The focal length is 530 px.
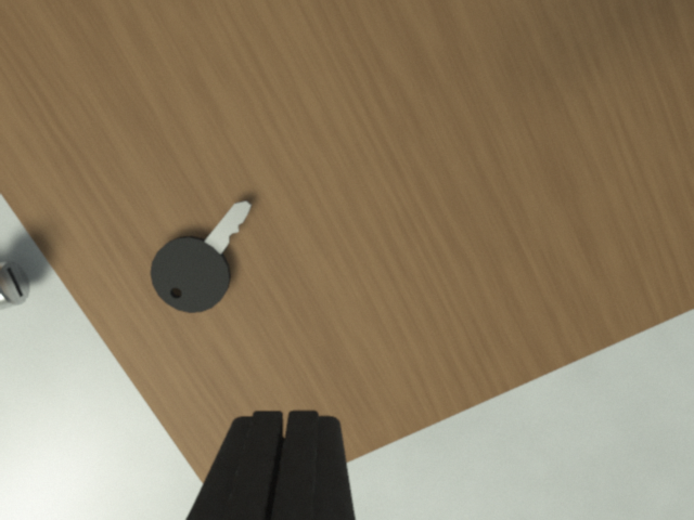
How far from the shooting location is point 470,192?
174mm

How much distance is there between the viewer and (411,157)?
0.561 ft

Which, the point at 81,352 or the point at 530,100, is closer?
the point at 530,100

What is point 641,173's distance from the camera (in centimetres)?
17.1

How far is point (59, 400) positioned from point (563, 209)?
0.191 m

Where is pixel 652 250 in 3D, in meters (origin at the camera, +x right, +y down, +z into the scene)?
(0.102, -0.003, 0.178)

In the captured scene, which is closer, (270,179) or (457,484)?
(270,179)

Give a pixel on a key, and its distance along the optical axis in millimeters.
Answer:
[196,265], 179 millimeters

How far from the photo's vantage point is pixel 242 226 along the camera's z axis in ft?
0.584

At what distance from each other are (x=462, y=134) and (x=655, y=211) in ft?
0.226

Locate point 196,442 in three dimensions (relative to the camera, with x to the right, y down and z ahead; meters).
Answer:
(-0.056, 0.069, 0.200)

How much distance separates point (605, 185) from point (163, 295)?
5.94 inches

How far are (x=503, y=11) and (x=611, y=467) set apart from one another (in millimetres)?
167

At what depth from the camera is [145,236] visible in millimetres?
179

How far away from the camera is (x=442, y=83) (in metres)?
0.165

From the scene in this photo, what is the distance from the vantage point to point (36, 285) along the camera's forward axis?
0.608ft

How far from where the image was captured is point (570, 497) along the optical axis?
0.672ft
